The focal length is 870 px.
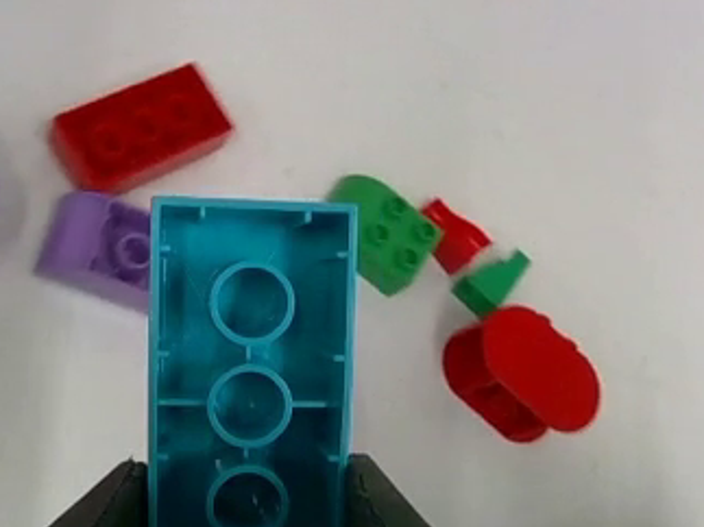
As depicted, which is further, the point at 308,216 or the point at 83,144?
the point at 83,144

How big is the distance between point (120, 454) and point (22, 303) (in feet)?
0.21

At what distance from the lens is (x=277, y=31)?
1.301 ft

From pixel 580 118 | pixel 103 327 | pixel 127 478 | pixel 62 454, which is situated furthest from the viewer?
pixel 580 118

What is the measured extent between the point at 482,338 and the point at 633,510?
123 millimetres

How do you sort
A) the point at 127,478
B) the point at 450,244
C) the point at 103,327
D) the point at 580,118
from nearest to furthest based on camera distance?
1. the point at 127,478
2. the point at 103,327
3. the point at 450,244
4. the point at 580,118

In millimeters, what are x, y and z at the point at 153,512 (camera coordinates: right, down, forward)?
(-30, 38, 126)

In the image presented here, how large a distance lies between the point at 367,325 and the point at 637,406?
0.484 feet

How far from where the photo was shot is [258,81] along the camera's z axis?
38.3 centimetres

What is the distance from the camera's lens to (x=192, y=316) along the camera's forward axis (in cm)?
13.4

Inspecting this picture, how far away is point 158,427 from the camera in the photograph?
5.06 inches

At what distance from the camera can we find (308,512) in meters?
0.13

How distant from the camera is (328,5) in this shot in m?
0.41

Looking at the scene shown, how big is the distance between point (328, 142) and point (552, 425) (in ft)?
0.51

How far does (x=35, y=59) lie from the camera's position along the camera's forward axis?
33.9 centimetres

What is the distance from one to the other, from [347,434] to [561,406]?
0.24m

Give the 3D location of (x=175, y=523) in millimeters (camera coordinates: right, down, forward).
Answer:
(-28, 41, 130)

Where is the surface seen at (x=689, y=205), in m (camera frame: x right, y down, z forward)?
(0.180, -0.029, 0.484)

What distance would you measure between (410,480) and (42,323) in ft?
0.52

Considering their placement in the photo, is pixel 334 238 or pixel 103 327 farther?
pixel 103 327

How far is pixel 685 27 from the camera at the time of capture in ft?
1.74

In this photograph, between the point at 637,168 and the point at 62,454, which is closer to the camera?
the point at 62,454

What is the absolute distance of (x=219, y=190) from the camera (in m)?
0.36
